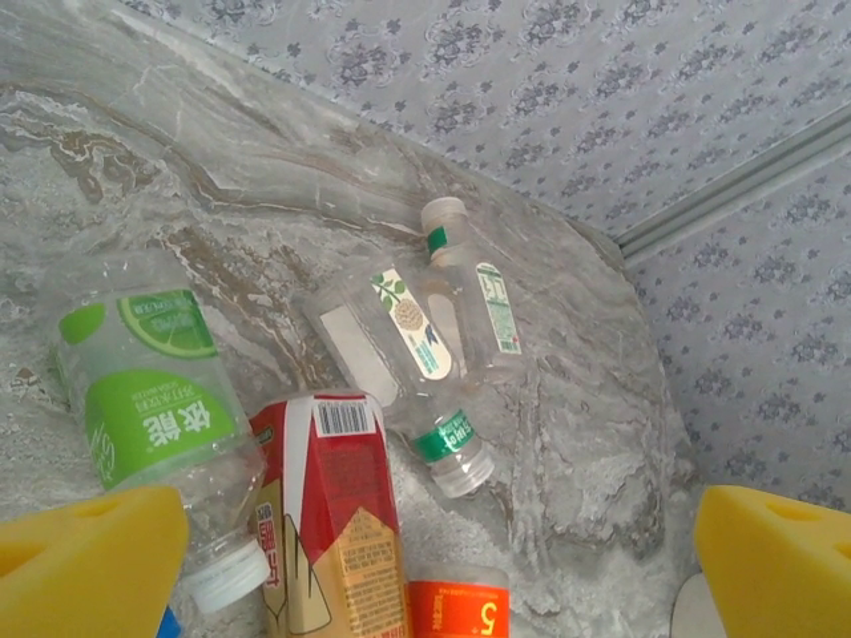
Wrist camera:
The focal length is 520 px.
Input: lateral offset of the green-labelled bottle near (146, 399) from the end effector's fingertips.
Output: Looks like 11.9 cm left.
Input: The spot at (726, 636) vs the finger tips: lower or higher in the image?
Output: In the image, the spot at (726, 636) appears lower than the finger tips.
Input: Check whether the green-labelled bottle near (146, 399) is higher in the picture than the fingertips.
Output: Yes.
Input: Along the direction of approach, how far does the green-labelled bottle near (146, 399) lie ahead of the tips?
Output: The green-labelled bottle near (146, 399): 10.7 cm.
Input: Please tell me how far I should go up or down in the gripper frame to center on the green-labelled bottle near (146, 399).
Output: Move the gripper 4.9 cm down.
